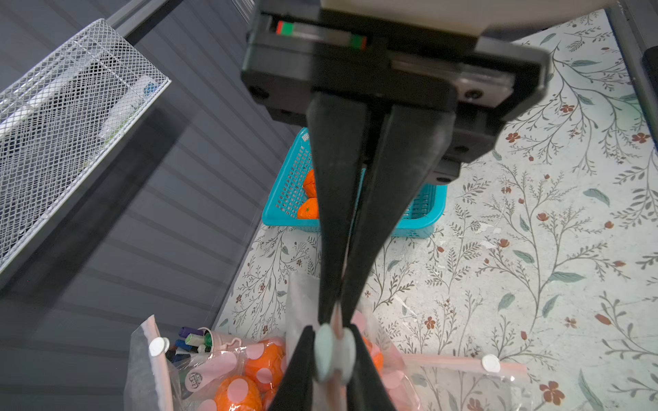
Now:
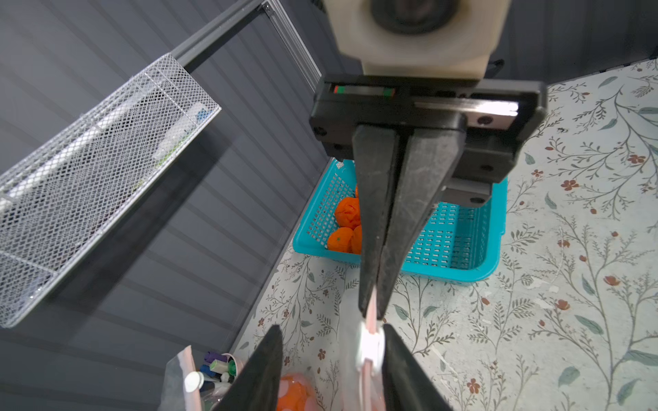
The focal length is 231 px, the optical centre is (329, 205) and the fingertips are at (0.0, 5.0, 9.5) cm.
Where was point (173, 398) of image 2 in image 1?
[141, 365]
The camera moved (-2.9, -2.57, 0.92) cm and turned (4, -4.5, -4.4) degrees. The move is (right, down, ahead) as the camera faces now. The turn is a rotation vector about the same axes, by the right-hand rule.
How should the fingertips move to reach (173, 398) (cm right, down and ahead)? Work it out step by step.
In image 1: (141, 365)
Lens distortion: small
With the camera's turn undone = (141, 365) rotated by (-4, 4.5, 4.4) degrees = (149, 365)
Shift in y = 365 - 398 = -33 px
Pixels from centre = 365 - 205 = 160 px
Depth = (focal length · move down - pixels from centre · move ahead) / shift = (231 · (-2.57) - 160 · 0.92) / (-33) = (-593.67 - 147.2) / (-33) = -740.87 / (-33) = 22.5 cm
Right of the camera ≈ -15.2 cm
Down from the camera ≈ 17.7 cm
Offset = (right, down, depth) - fingertips = (-15.2, 17.7, 22.5) - (0.0, 5.0, 9.5) = (-15.2, 12.7, 13.0) cm
Between the fingers? no
